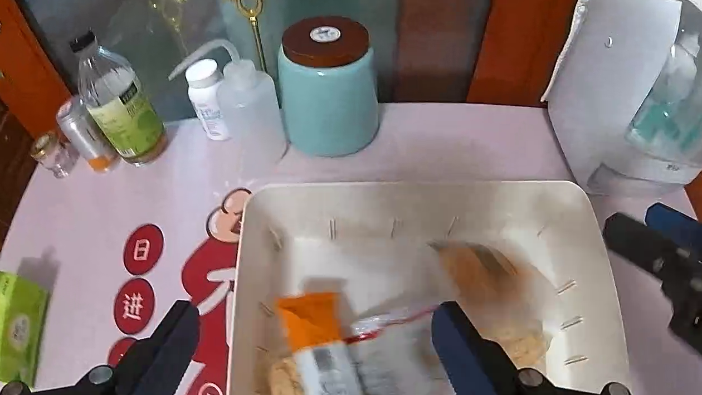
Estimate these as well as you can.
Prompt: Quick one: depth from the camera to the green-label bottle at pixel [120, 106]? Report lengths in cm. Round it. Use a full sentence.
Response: From the viewpoint of this photo, the green-label bottle at pixel [120, 106] is 33 cm away.

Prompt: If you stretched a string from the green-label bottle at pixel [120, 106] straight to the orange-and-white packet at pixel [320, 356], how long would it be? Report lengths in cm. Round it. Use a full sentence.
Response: Measured in 3D, the distance from the green-label bottle at pixel [120, 106] to the orange-and-white packet at pixel [320, 356] is 33 cm.

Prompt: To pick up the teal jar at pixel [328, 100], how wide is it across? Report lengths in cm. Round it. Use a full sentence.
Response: The span of the teal jar at pixel [328, 100] from edge to edge is 10 cm.

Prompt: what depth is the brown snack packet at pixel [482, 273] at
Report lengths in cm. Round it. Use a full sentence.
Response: From the viewpoint of this photo, the brown snack packet at pixel [482, 273] is 26 cm away.

